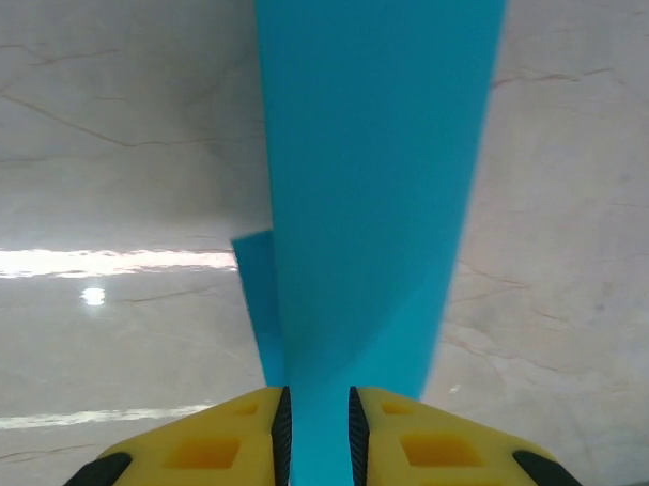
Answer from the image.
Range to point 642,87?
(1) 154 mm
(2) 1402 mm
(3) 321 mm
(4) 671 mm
(1) 154 mm
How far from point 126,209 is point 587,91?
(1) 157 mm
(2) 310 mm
(1) 157 mm
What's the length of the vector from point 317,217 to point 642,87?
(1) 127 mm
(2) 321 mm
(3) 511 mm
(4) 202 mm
(1) 127 mm
